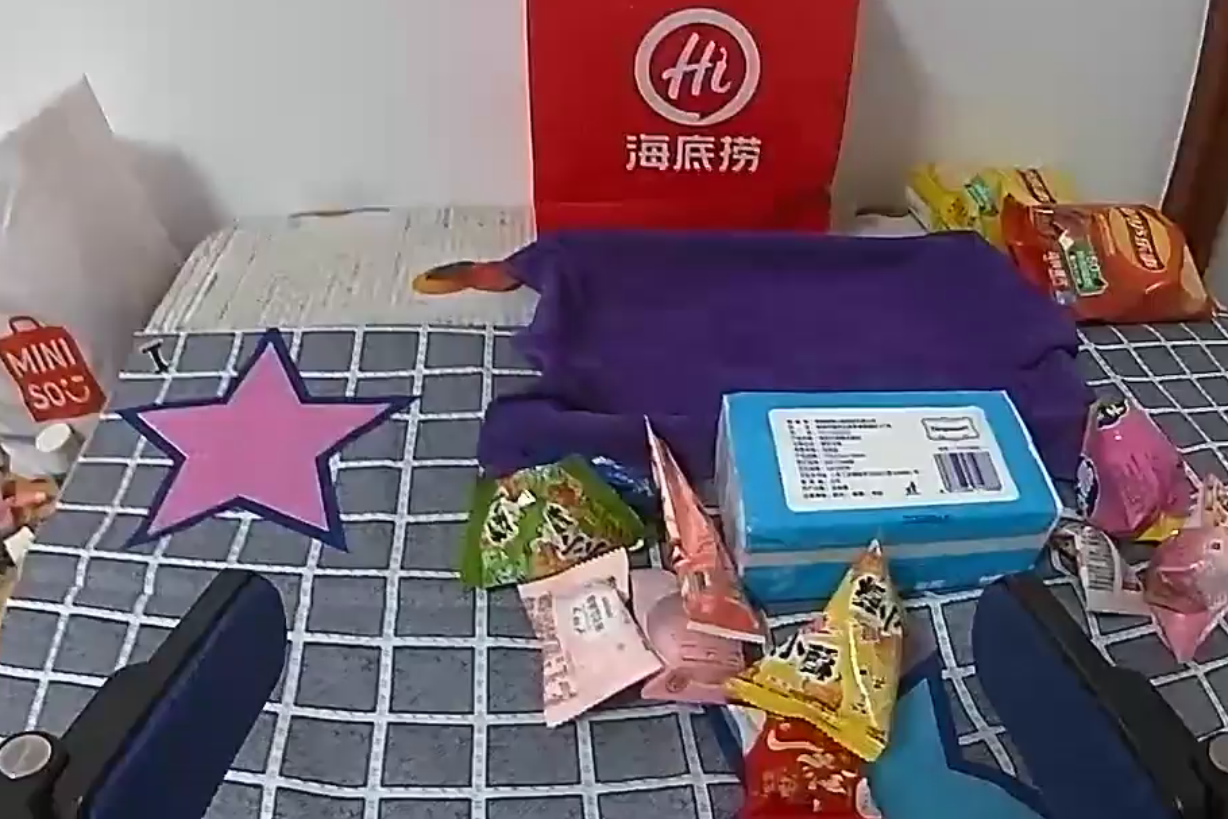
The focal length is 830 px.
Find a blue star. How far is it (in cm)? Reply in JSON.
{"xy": [954, 812], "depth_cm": 27.0}
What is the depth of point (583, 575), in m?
0.364
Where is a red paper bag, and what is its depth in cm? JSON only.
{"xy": [692, 22], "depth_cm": 51.4}
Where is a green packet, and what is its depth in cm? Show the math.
Location: (543, 521)
Endpoints: (533, 467), (556, 571)
Size in the image = √((556 − 533)² + (571 − 467)²) = 107 px
True size ≈ 4.9 cm
Distance from the camera = focal length × true size / size in the image = 830 × 4.9 / 107 = 38.0 cm
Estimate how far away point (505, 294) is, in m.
0.578
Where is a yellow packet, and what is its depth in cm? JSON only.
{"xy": [834, 679], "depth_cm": 29.2}
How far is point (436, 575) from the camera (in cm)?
37.3
